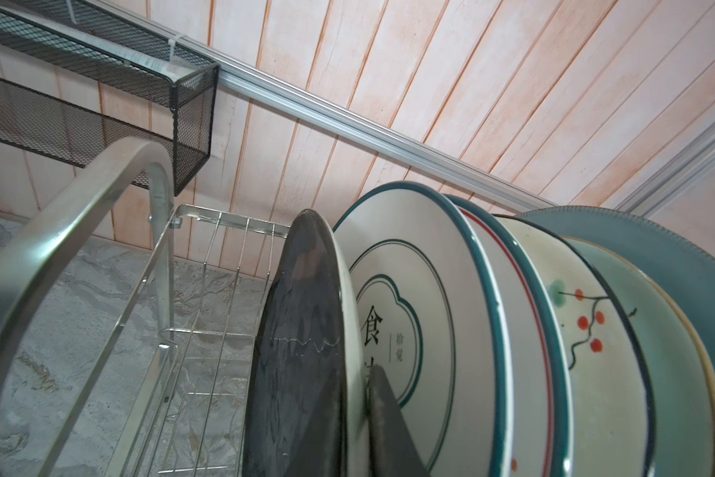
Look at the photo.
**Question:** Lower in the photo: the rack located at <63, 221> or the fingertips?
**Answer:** The fingertips are lower in the photo.

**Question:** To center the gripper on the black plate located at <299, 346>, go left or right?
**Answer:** Left, as far as I can tell.

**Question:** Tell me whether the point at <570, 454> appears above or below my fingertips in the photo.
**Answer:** The point at <570, 454> appears below the fingertips in the photo.

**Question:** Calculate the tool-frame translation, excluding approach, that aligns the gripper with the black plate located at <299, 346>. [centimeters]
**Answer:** In the gripper frame, pointing the fingers straight at the black plate located at <299, 346> calls for a shift of 3 centimetres to the left and 3 centimetres down.

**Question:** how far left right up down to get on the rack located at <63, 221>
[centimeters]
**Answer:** You'd go 10 centimetres to the left and 4 centimetres up.

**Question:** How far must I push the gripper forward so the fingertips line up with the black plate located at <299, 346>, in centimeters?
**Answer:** Roughly 4 centimetres ahead of the tips.

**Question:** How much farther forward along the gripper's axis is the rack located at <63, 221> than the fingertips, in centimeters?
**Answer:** The rack located at <63, 221>: 3 centimetres.

